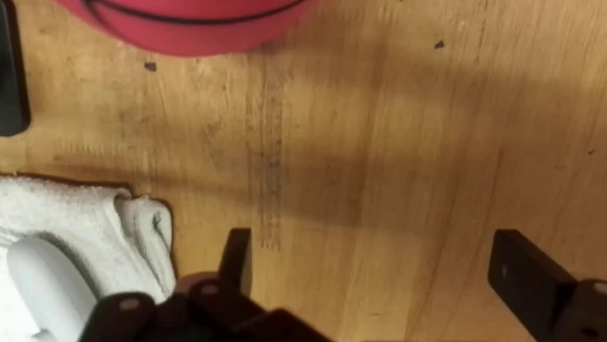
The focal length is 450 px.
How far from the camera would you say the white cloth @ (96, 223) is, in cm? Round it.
24 cm
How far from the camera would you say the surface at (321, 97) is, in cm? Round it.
23 cm
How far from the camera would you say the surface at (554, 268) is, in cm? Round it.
13 cm
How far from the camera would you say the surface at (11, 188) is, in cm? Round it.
25 cm
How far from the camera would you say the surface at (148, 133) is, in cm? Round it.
24 cm
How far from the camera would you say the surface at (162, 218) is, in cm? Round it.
25 cm
